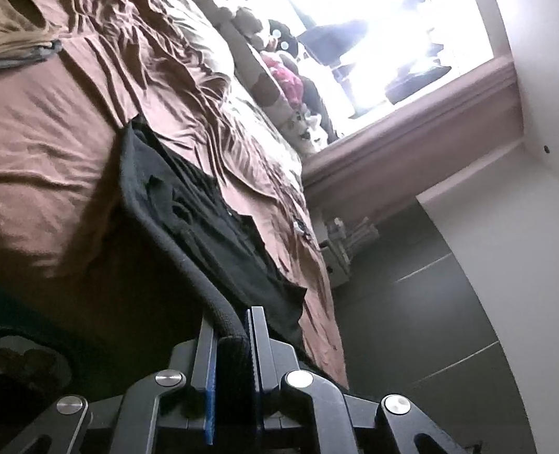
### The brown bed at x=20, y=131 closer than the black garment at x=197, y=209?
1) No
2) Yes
2) Yes

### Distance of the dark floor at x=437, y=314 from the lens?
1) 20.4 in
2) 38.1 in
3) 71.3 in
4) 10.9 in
3) 71.3 in

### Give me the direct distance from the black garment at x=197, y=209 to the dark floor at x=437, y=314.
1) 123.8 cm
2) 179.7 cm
2) 179.7 cm

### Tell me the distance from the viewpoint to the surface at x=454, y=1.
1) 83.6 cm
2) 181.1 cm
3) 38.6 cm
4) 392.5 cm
2) 181.1 cm

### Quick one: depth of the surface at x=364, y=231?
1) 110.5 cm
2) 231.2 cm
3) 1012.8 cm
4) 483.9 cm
2) 231.2 cm

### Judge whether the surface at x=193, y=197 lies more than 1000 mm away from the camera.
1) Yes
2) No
2) No

